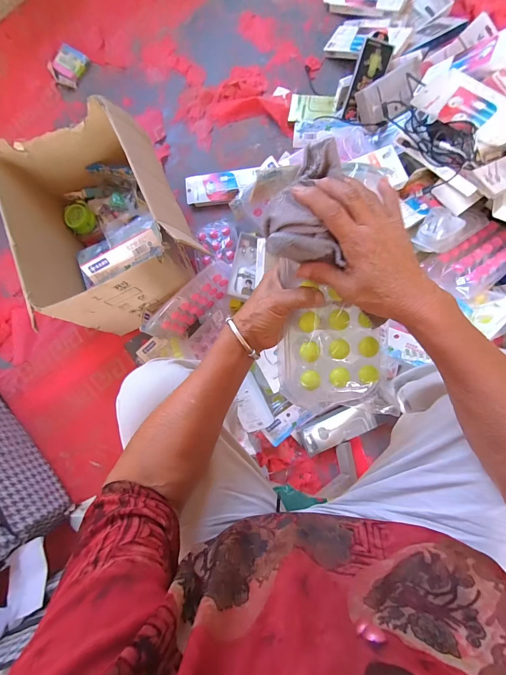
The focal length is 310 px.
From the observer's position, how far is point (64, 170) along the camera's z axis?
0.745 m

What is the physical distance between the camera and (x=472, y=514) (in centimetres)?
30.8

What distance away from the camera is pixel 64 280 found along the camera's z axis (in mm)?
694

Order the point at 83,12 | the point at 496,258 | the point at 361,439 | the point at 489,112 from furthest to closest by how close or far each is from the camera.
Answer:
the point at 83,12, the point at 361,439, the point at 496,258, the point at 489,112

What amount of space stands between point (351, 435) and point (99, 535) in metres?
0.611

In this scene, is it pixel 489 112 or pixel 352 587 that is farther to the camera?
pixel 489 112

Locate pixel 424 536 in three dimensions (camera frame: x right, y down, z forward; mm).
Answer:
(150, 174, 269)

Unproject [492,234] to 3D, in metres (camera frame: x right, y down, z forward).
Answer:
(0.506, -0.218, 0.651)

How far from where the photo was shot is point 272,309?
30.8cm

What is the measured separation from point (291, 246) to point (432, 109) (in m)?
0.541

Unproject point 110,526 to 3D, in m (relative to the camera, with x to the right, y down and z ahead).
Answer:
(-0.113, 0.150, 0.245)

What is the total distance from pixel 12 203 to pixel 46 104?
22.89 inches

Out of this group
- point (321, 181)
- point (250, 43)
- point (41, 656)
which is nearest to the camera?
point (41, 656)

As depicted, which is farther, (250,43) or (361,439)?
(250,43)

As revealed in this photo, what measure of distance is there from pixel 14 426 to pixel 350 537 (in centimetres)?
92.5

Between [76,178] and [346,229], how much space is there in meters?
0.795

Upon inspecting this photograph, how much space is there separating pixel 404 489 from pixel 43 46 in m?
1.504

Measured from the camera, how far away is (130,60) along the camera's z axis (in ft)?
3.047

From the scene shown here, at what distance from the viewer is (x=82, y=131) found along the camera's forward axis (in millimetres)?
682

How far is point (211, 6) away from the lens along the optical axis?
0.877m

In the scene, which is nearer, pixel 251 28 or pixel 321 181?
pixel 321 181

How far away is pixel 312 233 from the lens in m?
0.278

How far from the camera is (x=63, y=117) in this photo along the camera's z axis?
3.124ft
